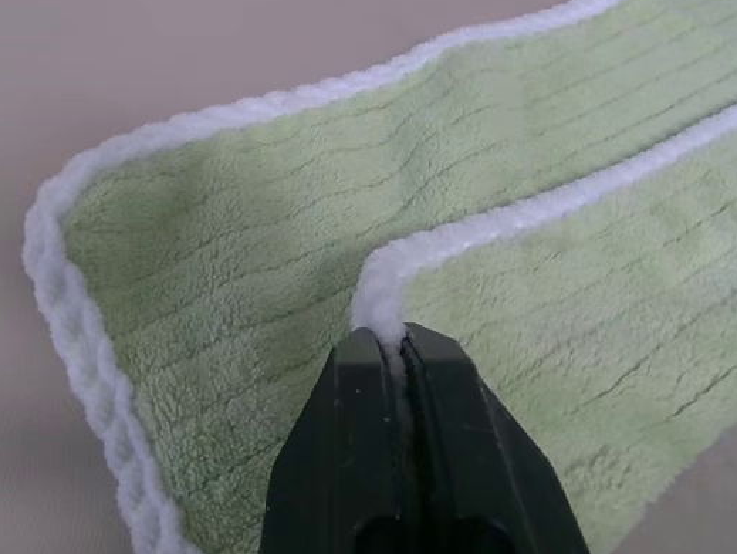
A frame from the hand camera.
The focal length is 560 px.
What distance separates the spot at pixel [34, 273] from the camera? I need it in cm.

Somewhere near 10.3 centimetres.

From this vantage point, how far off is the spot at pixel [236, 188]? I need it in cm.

Roughly 12.0 centimetres.

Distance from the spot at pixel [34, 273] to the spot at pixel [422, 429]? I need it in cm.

About 8.1 centimetres.

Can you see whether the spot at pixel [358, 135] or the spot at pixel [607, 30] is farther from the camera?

The spot at pixel [607, 30] is the more distant one.

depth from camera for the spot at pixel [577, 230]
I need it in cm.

It's 12.9 centimetres away.

